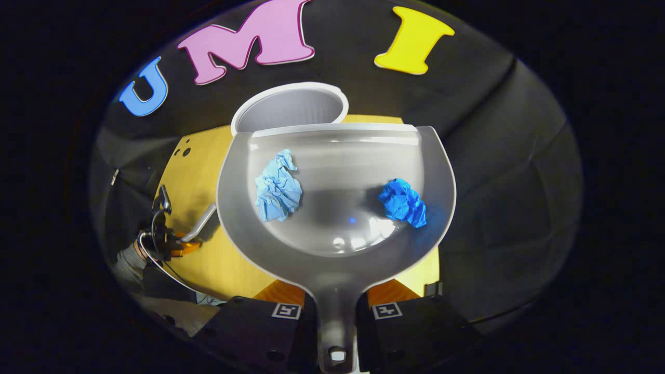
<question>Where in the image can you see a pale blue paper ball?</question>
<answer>(278, 187)</answer>
